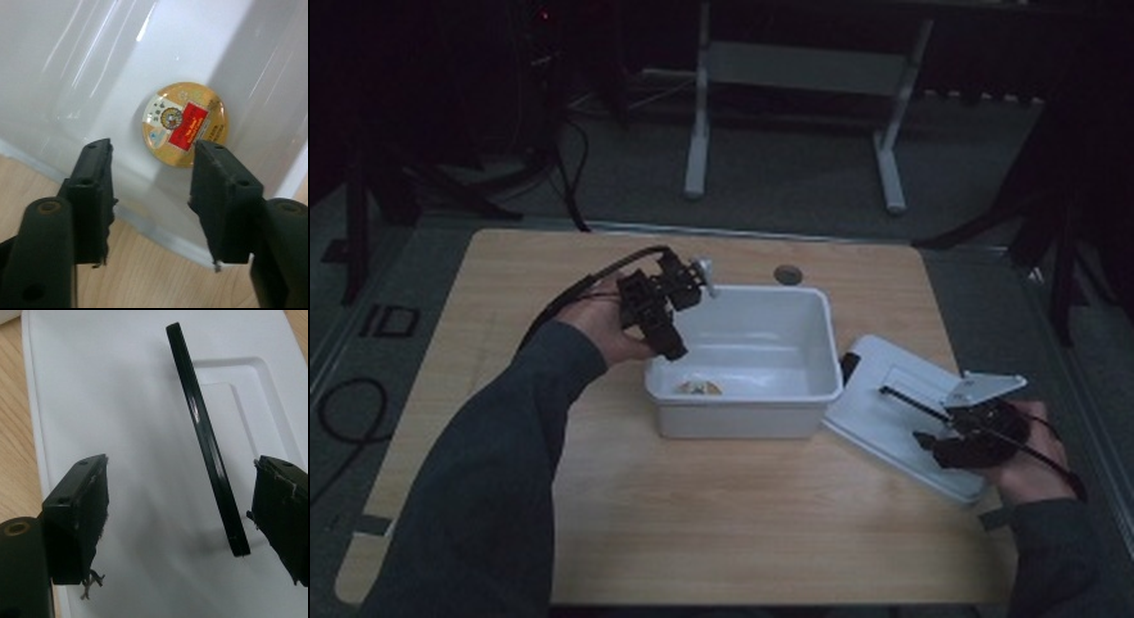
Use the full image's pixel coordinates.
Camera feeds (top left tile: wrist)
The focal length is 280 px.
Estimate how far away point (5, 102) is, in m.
0.187
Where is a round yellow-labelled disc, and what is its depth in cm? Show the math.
Pixel: (184, 123)
Edges: (149, 148), (217, 96)
Apparent span = sqrt((217 - 149)^2 + (148 - 96)^2) = 86 px
Actual span ≈ 6.9 cm
Distance from the camera = focal length * actual span / apparent span = 280 * 6.9 / 86 = 22.5 cm
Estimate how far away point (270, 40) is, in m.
0.243
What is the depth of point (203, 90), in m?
0.224
